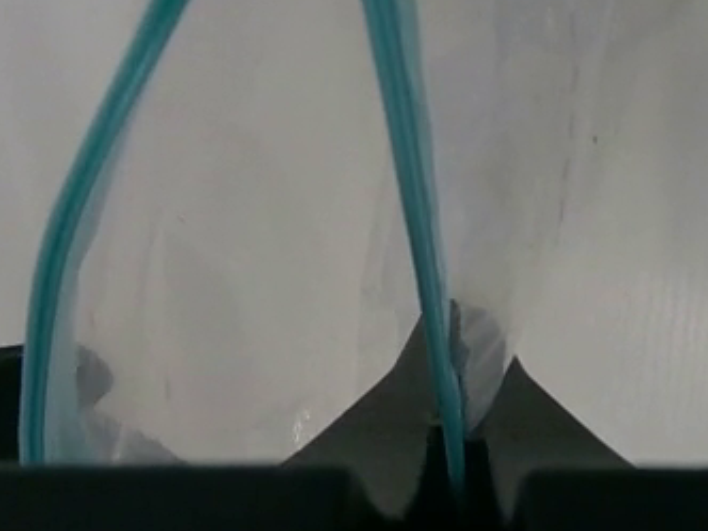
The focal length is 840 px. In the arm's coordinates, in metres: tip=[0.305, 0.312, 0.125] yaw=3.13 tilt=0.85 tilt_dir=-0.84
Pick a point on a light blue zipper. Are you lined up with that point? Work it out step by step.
Light blue zipper: at (391, 35)
Going straight down, the gripper lands at: (706, 193)
Error right in the image ≈ -0.113 m
Error up in the image ≈ 0.040 m
Image right, in the arm's axes = (cos(yaw), sin(yaw)) = (cos(3.13), sin(3.13)) = (-1.000, 0.012)
Image up, in the arm's axes = (-sin(yaw), cos(yaw)) = (-0.012, -1.000)
Move = error right · image right + error up · image up = -0.113 · (-1.000, 0.012) + 0.040 · (-0.012, -1.000) = (0.113, -0.041) m
New position = tip + move = (0.305, 0.312) + (0.113, -0.041) = (0.418, 0.271) m
Distance to move = √(0.113² + (-0.041)²) = 0.120 m
Lined up (within 0.02 m)? 0.120 ≥ 0.02, so no
